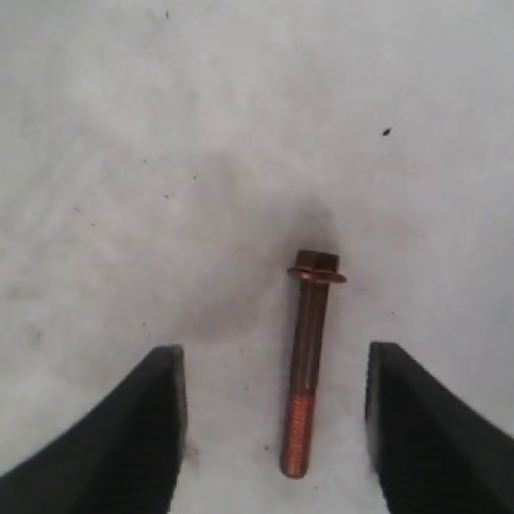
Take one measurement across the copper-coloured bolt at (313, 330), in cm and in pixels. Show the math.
Physical span: about 7.2 cm
Endpoints: (309, 463), (317, 251)
Span in pixels = sqrt((317 - 309)^2 + (463 - 251)^2) = 212 px
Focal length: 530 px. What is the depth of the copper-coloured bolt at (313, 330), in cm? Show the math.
Distance = focal length * physical span / span in pixels = 530 * 7.2 / 212 = 18.0 cm
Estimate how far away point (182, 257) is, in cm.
18.1
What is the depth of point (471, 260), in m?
0.21
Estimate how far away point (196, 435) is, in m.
0.18
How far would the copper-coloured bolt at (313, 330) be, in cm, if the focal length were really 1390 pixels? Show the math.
Distance = focal length * physical span / span in pixels = 1390 * 7.2 / 212 = 47.2 cm
